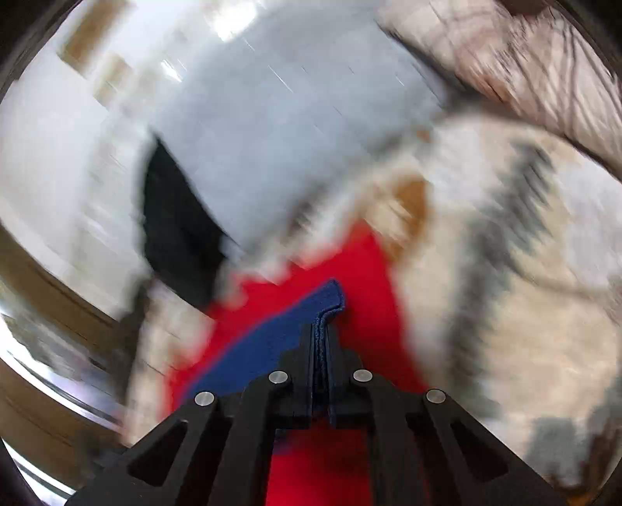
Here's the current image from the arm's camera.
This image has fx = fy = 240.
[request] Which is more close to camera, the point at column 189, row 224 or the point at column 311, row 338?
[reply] The point at column 311, row 338.
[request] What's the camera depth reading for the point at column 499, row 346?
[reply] ~4.0 inches.
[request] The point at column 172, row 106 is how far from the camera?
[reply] ~11.8 inches.
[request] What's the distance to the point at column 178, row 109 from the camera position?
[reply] ~11.7 inches.
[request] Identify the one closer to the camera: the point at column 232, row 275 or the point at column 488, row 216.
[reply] The point at column 488, row 216.
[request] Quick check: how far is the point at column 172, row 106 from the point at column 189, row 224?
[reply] ~9.0 inches.
